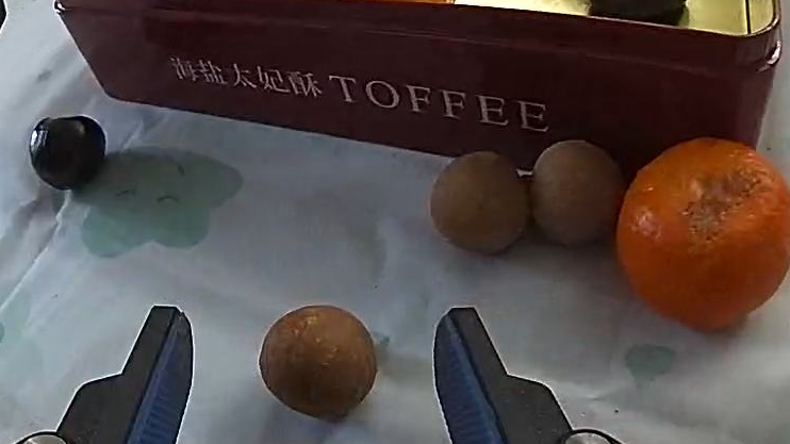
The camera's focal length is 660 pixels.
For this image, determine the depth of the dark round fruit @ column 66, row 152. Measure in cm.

20.8 centimeters

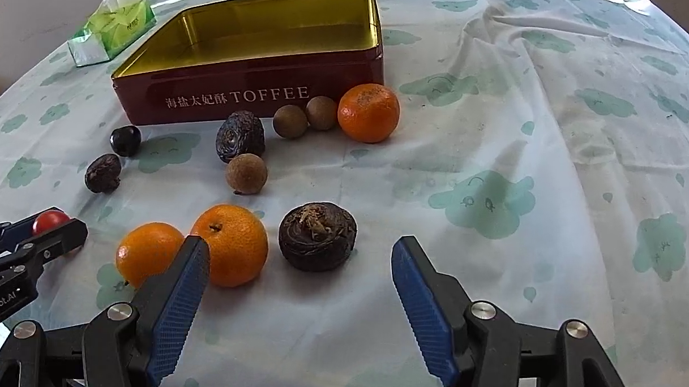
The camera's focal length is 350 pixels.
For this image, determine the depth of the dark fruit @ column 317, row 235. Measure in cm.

15.7 centimeters

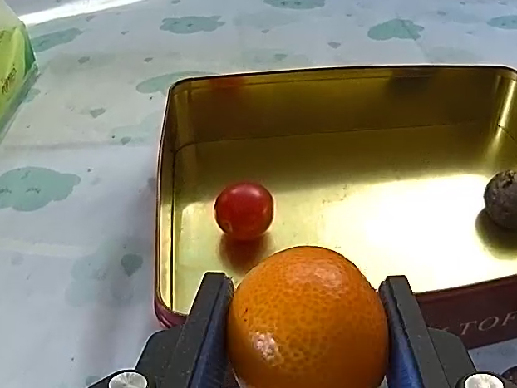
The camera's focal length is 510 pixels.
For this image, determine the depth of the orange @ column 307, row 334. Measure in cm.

9.5 centimeters

